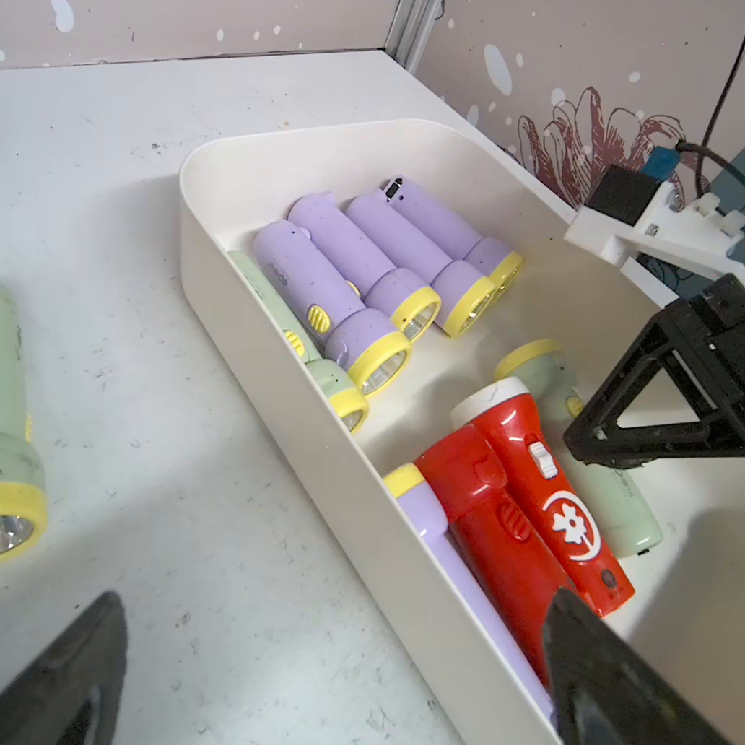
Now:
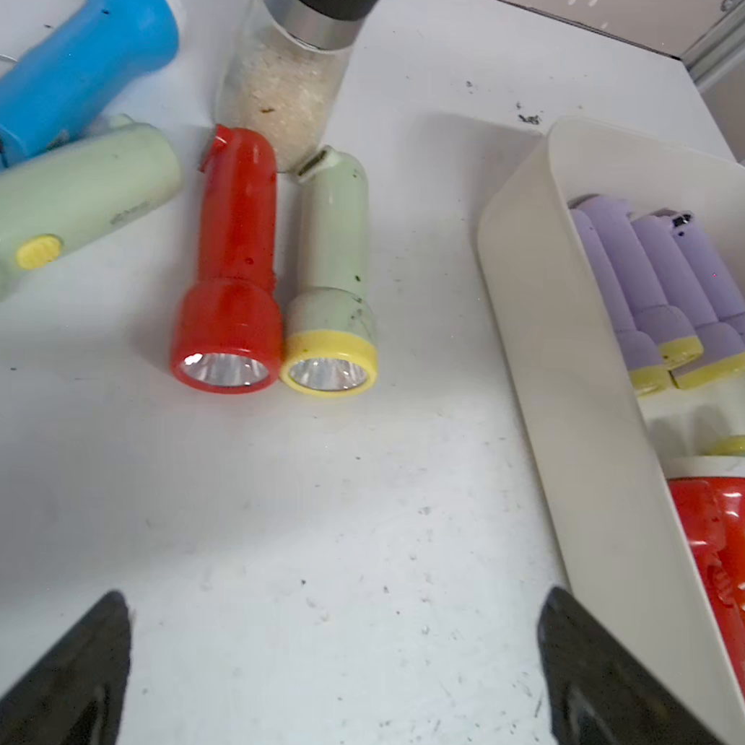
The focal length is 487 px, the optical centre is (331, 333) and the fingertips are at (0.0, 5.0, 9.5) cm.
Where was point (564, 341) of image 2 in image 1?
[263, 361]
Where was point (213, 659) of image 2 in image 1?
out of view
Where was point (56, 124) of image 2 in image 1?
out of view
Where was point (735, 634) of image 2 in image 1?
[540, 566]
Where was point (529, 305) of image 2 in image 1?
[233, 339]
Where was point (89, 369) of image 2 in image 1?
out of view
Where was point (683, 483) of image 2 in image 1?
[454, 436]
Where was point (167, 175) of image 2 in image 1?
out of view
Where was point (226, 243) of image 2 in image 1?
out of view
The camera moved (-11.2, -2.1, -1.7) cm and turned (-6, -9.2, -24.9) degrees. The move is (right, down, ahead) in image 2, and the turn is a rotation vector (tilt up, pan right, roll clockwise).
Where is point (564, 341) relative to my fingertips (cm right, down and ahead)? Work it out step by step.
In image 1: (263, 361)
Lens distortion: small
Without the rotation = (263, 361) rotated by (6, 9.2, 24.9) degrees = (345, 297)
Disparity in x = 345 - 564 = -219 px
Pixels from centre = 345 - 331 = 14 px
Depth = (focal length · move right - pixels from centre · move ahead) / disparity = (487 · (-11.2) - 14 · (-1.7)) / (-219) = (-5454.4 - (-23.8)) / (-219) = -5430.6 / (-219) = 24.8 cm
Right of the camera = (x - centre x) · depth / focal length = (564 - 331) · 24.8 / 487 = 11.9 cm
Down from the camera = (y - centre y) · depth / focal length = (341 - 333) · 24.8 / 487 = 0.4 cm
From the fingertips = (right, down, depth) - fingertips = (11.9, 0.4, 24.8) - (0.0, 5.0, 9.5) = (11.9, -4.6, 15.3) cm
Between the fingers? no
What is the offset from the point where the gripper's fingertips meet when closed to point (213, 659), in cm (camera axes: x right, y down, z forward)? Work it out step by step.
In image 1: out of view, so can't triangulate
Estimated depth ≈ 18.3 cm
Right of the camera ≈ -4.5 cm
Down from the camera ≈ 11.5 cm
From the fingertips = (right, down, depth) - fingertips = (-4.5, 11.5, 18.3) - (0.0, 5.0, 9.5) = (-4.5, 6.5, 8.8) cm
Between the fingers? no
